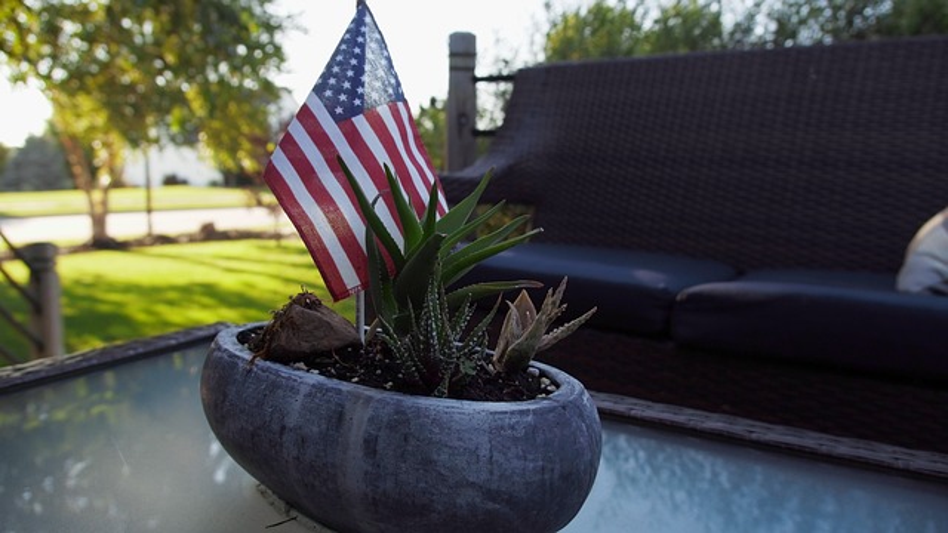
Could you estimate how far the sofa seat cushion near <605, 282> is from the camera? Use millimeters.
2083 mm
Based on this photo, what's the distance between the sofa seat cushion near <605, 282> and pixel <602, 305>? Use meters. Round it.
0.05 m
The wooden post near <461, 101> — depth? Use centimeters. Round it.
327 cm
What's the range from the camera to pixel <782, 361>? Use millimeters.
1903 mm
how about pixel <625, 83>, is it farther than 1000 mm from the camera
Yes
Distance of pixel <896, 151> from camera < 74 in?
No
